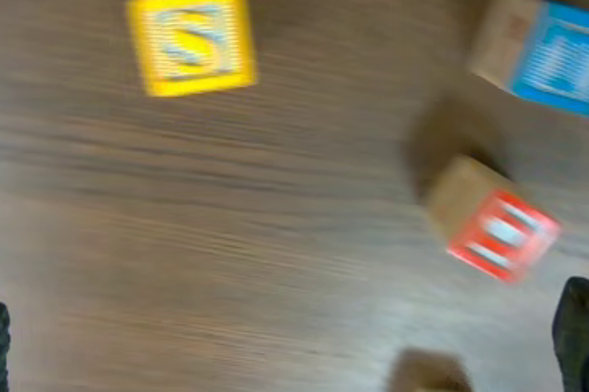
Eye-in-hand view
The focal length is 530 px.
The red-edged cube near (499, 231) lies roughly 12.4 cm from the fingertips.
